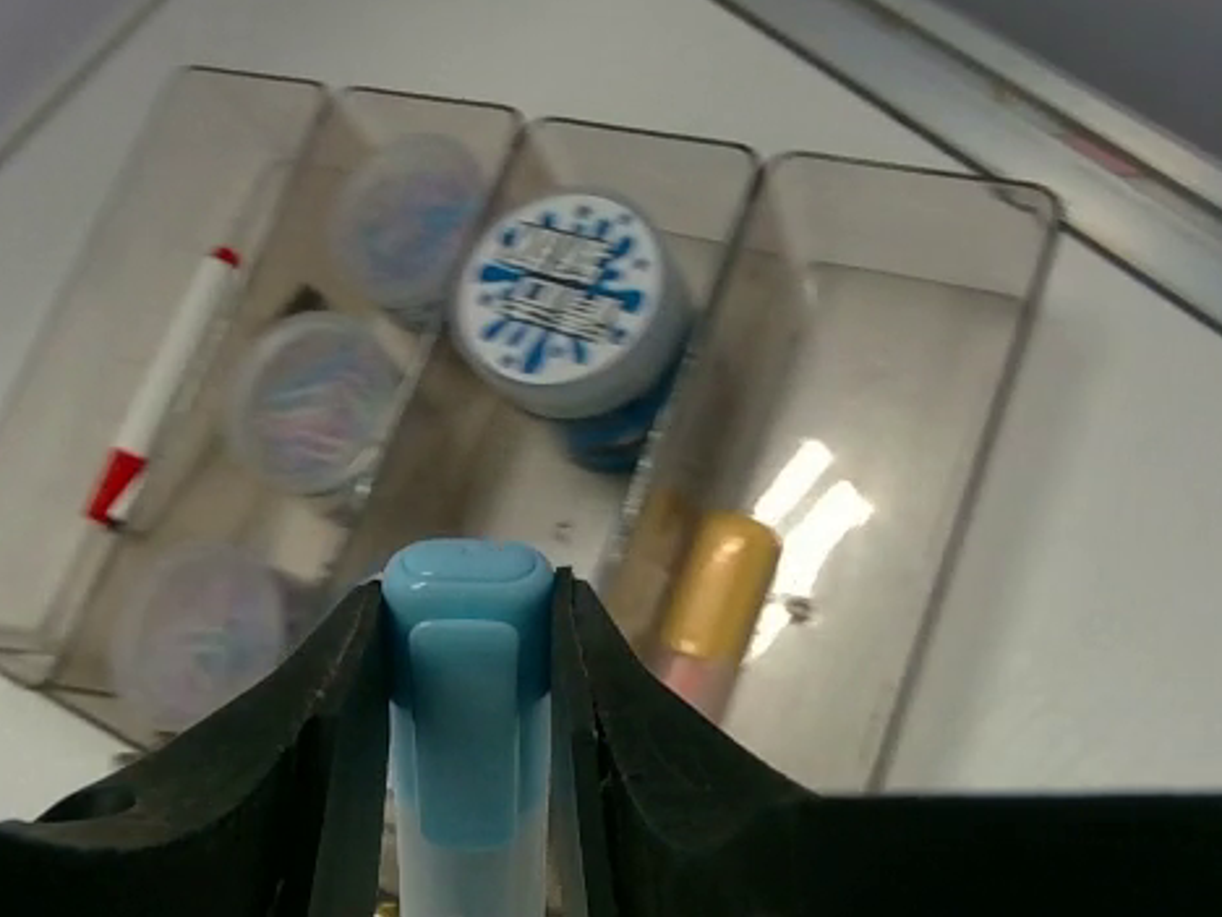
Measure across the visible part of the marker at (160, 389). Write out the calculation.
Physical size ≈ 12.1 cm
Opposite edges: (99, 522), (225, 249)
Size in pixels = √((225 − 99)² + (522 − 249)²) = 301 px
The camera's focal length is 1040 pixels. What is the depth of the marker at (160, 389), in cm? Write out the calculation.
Depth = focal length × physical size / size in pixels = 1040 × 12.1 / 301 = 41.8 cm
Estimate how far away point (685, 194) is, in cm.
31.4
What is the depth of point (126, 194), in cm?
38.9
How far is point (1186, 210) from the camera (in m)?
0.31
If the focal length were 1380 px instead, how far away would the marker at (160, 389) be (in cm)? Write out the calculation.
Depth = focal length × physical size / size in pixels = 1380 × 12.1 / 301 = 55.5 cm
